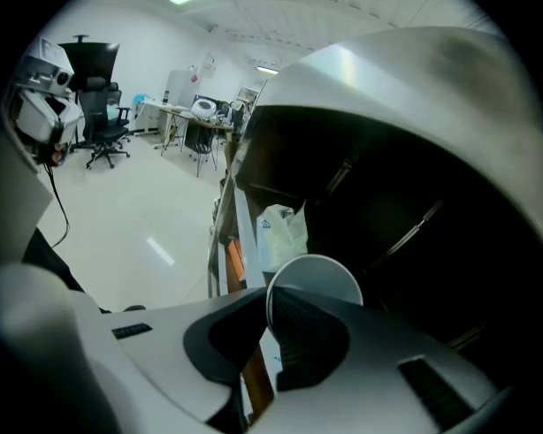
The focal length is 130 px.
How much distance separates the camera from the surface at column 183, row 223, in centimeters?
Around 114.7 centimeters
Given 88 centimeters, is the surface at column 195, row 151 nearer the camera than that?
No
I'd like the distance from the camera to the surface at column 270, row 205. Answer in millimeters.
Around 399 millimeters
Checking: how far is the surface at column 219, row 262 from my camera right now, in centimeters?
Around 51.6 centimeters
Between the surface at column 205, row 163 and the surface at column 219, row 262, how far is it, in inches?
Around 86.1 inches
